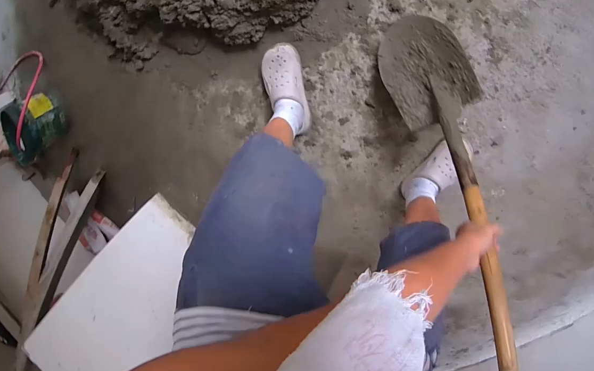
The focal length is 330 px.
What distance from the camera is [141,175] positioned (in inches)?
57.03

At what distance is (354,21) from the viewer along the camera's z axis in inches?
29.67

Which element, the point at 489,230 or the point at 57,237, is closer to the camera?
the point at 489,230

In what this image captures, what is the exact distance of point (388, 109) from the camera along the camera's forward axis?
852 millimetres

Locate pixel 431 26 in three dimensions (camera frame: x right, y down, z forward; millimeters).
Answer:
(315, -378, 664)

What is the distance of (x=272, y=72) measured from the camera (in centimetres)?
84.3

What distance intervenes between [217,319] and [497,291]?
0.456 meters

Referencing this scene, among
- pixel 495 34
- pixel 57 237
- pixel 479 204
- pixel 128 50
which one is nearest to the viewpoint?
pixel 479 204

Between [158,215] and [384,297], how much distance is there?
1.289 meters

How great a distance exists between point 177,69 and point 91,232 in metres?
1.252

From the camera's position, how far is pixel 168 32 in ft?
2.976

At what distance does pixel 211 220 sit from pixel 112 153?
1.257 meters

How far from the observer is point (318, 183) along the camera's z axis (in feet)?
2.300

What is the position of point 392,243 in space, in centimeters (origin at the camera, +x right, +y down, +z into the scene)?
(21.4, 13.4, 71.3)

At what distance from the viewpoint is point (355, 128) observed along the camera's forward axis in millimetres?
920

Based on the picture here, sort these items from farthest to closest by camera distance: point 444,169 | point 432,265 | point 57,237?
point 57,237 → point 444,169 → point 432,265

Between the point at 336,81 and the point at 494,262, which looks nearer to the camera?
the point at 494,262

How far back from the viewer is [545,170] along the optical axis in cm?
78.8

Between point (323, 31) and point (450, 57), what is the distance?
0.336 m

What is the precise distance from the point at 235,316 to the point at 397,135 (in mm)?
672

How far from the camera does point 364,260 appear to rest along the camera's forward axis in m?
1.188

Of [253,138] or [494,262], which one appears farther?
[253,138]

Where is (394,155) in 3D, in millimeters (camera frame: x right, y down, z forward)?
(287, -89, 931)
